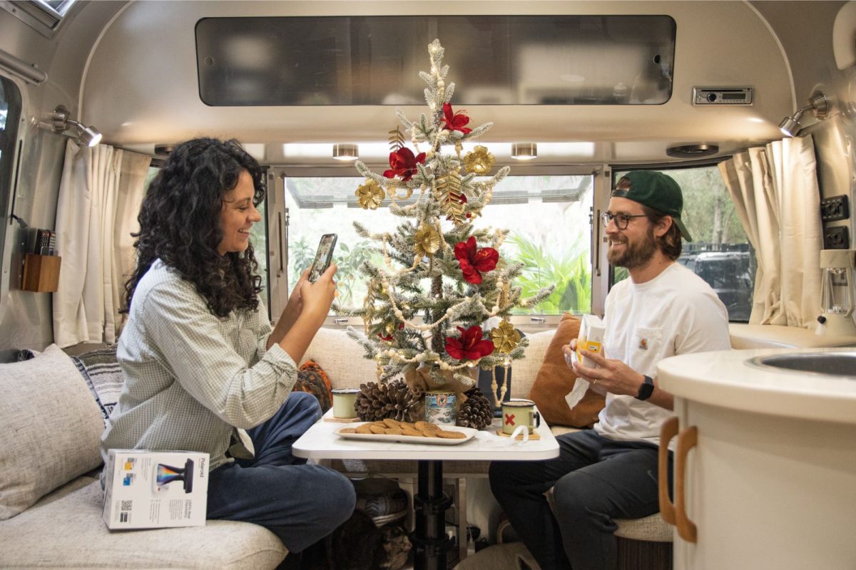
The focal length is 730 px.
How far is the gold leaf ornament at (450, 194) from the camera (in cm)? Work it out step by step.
Endpoints: (441, 175), (462, 222)
Actual size ≈ 14.9 cm
Size in the image = √((462 − 441)² + (222 − 175)²) = 51 px
Distance = focal length × actual size ÷ size in the image = 730 × 14.9 ÷ 51 = 213.3 cm
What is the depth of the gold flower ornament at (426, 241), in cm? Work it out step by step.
Endpoints: (427, 222), (427, 256)
Actual size ≈ 9.8 cm
Size in the image = 256 − 222 = 34 px
Distance = focal length × actual size ÷ size in the image = 730 × 9.8 ÷ 34 = 210.4 cm
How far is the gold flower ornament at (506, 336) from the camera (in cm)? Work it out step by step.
Endpoints: (493, 327), (515, 349)
Actual size ≈ 8.9 cm
Size in the image = √((515 − 493)² + (349 − 327)²) = 31 px
Distance = focal length × actual size ÷ size in the image = 730 × 8.9 ÷ 31 = 209.6 cm
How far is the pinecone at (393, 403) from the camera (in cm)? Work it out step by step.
Endpoints: (355, 401), (423, 401)
Actual size ≈ 20.0 cm
Size in the image = 423 − 355 = 68 px
Distance = focal length × actual size ÷ size in the image = 730 × 20.0 ÷ 68 = 214.7 cm
